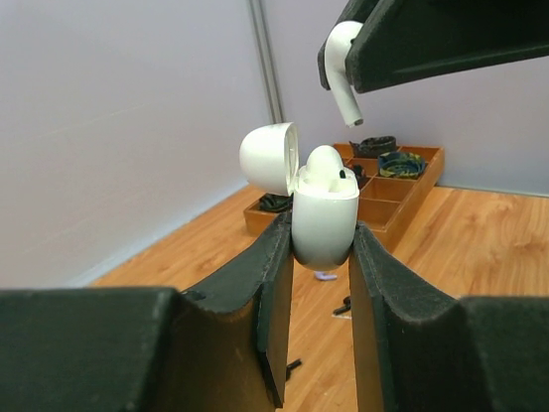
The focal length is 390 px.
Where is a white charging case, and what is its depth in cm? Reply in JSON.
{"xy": [325, 198], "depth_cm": 11.2}
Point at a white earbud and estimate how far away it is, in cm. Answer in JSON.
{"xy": [344, 32], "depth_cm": 11.9}
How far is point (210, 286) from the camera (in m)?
0.080
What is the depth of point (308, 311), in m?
0.488
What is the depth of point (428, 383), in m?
0.048
